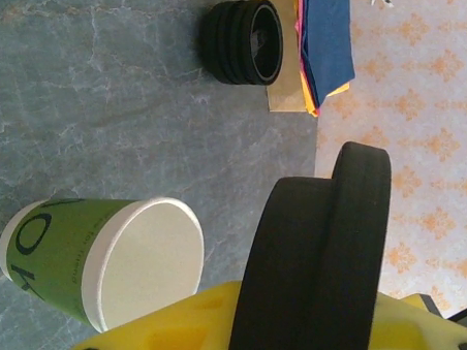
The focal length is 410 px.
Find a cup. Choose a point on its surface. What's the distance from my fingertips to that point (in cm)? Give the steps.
Where the fingertips would meet: at (290, 296), depth ≈ 9.4 cm
Cup: at (128, 275), depth ≈ 24.0 cm
Ahead = object depth − fingertip depth = 24.0 − 9.4 = 14.6 cm
Right of the fingertips ≈ -9.4 cm
Down from the fingertips ≈ 4.2 cm
Total distance = √(ahead² + right² + down²) = √(14.6² + (-9.4)² + 4.2²) = 17.9 cm
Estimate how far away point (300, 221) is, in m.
0.077
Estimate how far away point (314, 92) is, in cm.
55.7
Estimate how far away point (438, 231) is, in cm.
72.5
